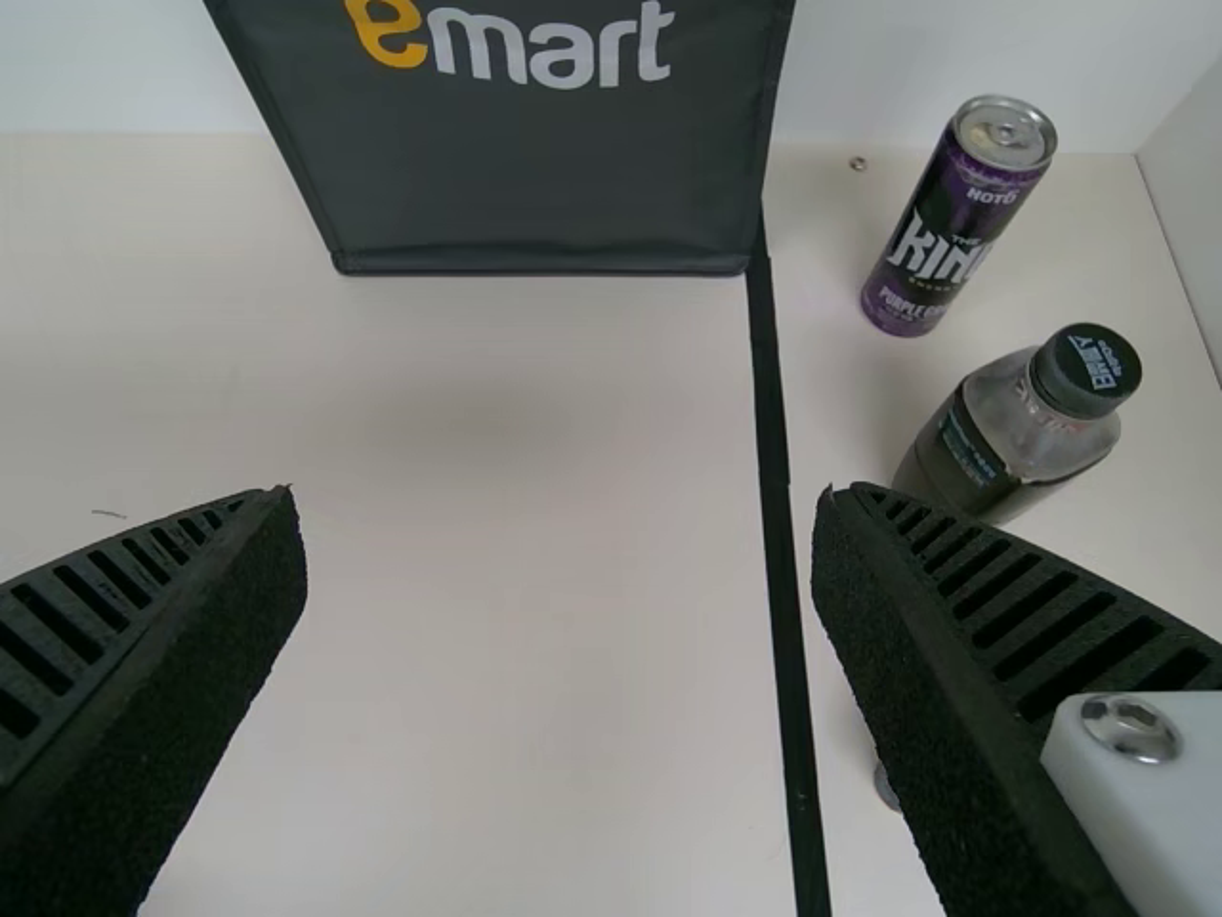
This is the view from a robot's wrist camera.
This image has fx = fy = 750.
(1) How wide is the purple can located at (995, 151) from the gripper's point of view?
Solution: 0.052m
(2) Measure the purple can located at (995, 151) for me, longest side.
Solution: 0.155m
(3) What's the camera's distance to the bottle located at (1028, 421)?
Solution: 0.337m
